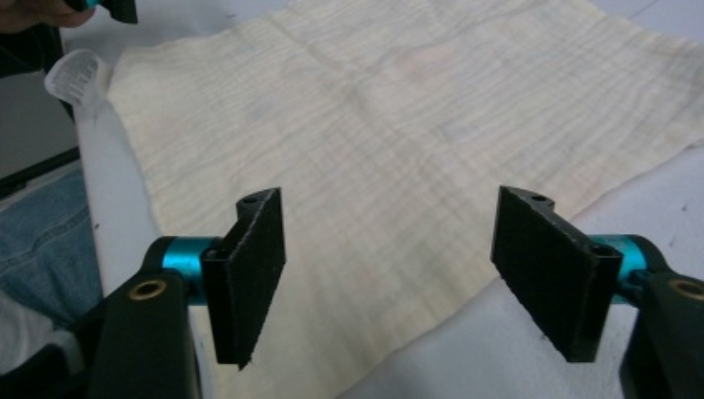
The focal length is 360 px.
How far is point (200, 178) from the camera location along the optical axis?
203 mm

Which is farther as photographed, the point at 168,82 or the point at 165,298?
the point at 168,82

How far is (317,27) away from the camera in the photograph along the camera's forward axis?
0.286m

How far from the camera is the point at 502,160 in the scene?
0.173 m

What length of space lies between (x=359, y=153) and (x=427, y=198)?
1.82 inches

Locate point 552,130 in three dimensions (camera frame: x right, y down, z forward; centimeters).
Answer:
(10.0, -3.4, 18.0)

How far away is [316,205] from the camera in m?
0.176

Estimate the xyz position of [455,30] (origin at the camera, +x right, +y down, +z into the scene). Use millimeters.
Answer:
(72, -117, 249)

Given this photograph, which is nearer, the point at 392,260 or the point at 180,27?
the point at 392,260

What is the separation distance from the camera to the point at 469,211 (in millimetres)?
159

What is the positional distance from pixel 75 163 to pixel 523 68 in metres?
1.562

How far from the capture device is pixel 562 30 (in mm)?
229

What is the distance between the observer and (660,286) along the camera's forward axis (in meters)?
0.063

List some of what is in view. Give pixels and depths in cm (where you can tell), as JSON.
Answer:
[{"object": "cloth", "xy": [415, 107], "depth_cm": 20.7}, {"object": "white label", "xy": [78, 75]}]

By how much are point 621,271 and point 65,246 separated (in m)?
0.382

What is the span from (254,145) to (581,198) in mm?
169

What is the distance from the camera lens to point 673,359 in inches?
2.02

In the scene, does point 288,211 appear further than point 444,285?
Yes
